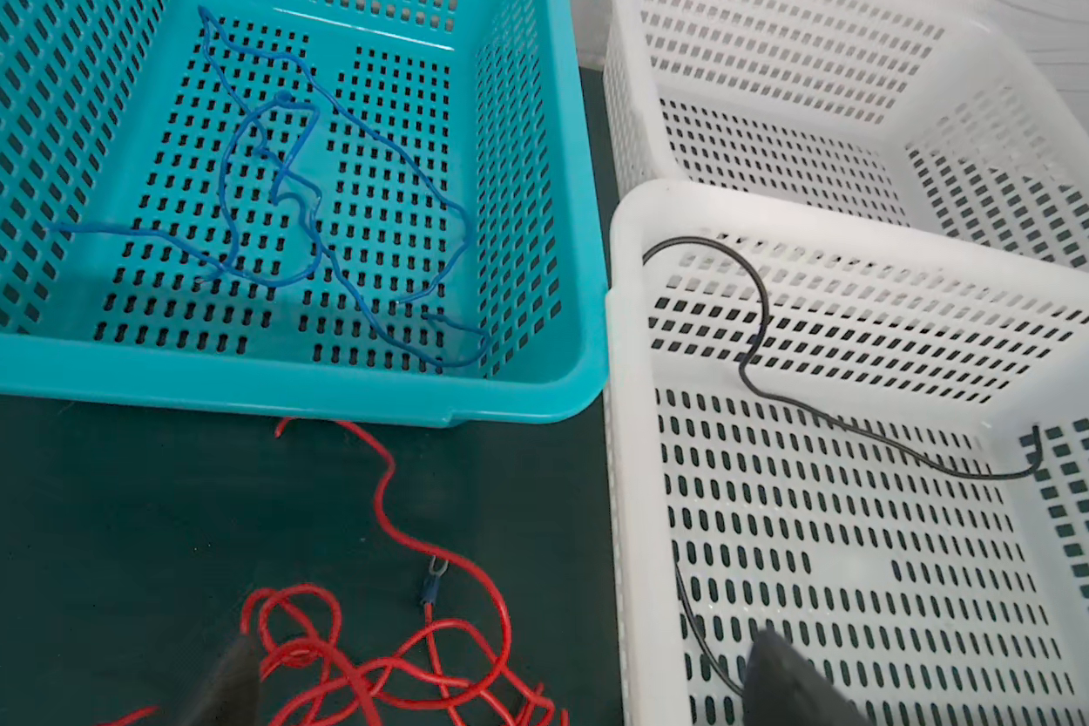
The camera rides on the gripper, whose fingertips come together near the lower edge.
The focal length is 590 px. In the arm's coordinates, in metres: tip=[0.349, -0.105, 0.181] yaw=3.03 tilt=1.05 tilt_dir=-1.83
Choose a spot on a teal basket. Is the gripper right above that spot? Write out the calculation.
Teal basket: at (35, 108)
Going straight down, the gripper lands at: (384, 716)
Gap right in the picture ~ -0.181 m
Gap up in the picture ~ 0.215 m
Picture right, in the arm's axes = (cos(yaw), sin(yaw)) = (cos(3.03), sin(3.03)) = (-0.994, 0.111)
Picture up, in the arm's axes = (-sin(yaw), cos(yaw)) = (-0.111, -0.994)
Move = gap right * picture right + gap up * picture up = -0.181 * (-0.994, 0.111) + 0.215 * (-0.111, -0.994) = (0.156, -0.234) m
New position = tip + move = (0.349, -0.105) + (0.156, -0.234) = (0.505, -0.339) m
Length of the move = sqrt(0.156**2 + (-0.234)**2) = 0.281 m
Lined up (within 0.02 m)? 0.281 >= 0.02, so no
